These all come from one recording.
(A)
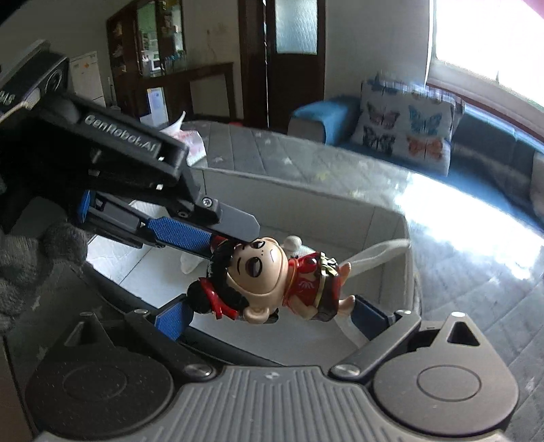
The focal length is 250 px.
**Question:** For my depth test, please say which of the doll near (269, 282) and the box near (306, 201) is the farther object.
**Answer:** box

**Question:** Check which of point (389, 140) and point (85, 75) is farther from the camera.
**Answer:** point (85, 75)

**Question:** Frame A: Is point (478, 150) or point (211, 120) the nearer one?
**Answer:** point (478, 150)

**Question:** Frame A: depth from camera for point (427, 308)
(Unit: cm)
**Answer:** 22.0

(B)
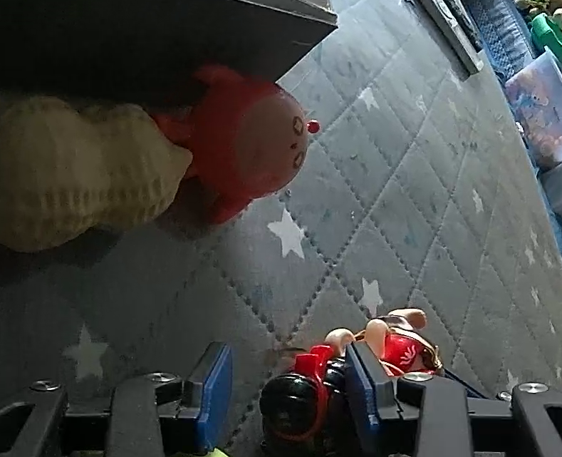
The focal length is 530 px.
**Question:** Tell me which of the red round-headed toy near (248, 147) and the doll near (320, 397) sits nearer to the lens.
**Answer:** doll

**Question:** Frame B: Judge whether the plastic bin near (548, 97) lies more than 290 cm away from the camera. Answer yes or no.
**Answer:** no

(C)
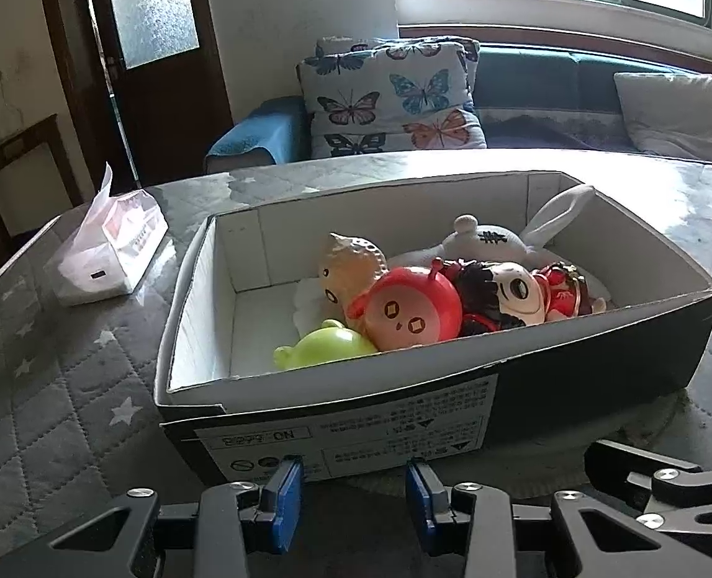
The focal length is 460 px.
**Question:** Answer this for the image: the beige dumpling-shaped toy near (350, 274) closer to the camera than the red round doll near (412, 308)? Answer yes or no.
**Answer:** no

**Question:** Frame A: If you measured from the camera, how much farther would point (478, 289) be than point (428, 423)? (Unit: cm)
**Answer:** 19.6

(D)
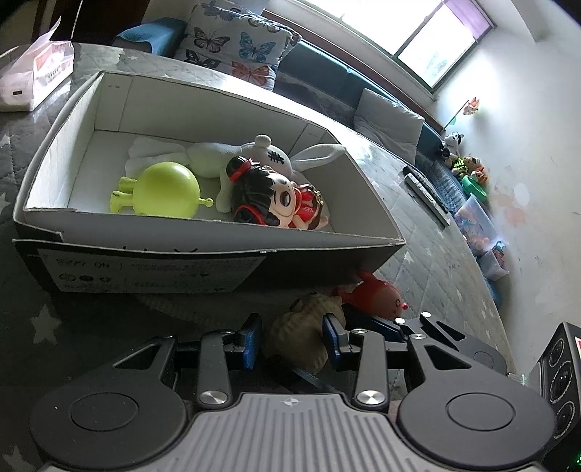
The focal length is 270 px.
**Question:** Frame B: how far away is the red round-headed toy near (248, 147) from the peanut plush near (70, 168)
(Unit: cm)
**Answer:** 7.3

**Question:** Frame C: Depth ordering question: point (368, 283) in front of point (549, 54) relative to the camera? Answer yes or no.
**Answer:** yes

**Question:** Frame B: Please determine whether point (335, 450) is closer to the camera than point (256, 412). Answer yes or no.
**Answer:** yes

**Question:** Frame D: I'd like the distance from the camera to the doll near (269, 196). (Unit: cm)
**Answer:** 19.8

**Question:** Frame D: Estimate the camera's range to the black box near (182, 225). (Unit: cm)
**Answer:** 11.5

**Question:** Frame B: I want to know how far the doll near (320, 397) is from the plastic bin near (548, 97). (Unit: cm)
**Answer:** 194.9

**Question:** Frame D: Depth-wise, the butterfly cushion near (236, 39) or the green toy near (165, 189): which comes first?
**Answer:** green toy

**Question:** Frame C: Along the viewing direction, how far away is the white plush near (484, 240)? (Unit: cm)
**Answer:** 28.7

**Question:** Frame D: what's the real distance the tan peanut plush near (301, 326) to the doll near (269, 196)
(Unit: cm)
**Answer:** 9.9

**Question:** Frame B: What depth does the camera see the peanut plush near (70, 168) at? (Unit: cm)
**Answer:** 13.8

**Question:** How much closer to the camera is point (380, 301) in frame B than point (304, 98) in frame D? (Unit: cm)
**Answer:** 129.0

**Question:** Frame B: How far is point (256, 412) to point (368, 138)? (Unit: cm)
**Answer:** 20.2

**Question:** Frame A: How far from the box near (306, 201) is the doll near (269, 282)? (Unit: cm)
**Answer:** 15.9

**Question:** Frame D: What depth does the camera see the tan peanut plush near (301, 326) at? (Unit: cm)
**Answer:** 15.6

